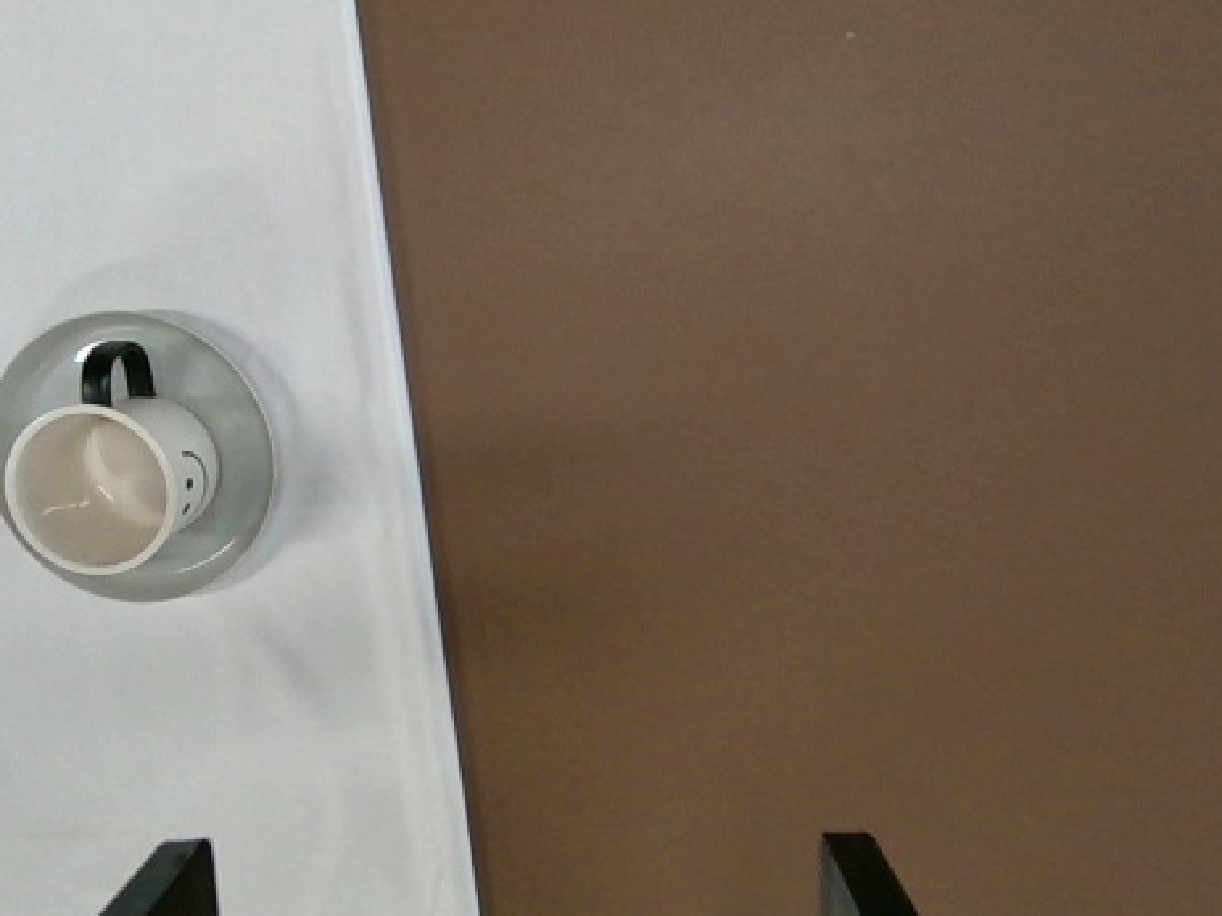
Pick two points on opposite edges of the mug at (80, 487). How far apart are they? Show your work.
Physical span ≈ 11.3 cm
Opposite edges: (24, 537), (178, 404)
Apparent span = sqrt((178 - 24)^2 + (537 - 404)^2) = 203 px
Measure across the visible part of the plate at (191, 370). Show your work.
Physical span ≈ 18.3 cm
Opposite edges: (130, 312), (130, 600)
Apparent span = 600 - 312 = 288 px
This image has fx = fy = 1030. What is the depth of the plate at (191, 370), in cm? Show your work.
Distance = focal length * physical span / apparent span = 1030 * 18.3 / 288 = 65.4 cm
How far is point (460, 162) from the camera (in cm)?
60.8
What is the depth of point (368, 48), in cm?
59.7
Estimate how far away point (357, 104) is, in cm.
60.3
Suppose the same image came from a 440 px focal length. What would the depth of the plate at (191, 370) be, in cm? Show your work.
Distance = focal length * physical span / apparent span = 440 * 18.3 / 288 = 28.0 cm
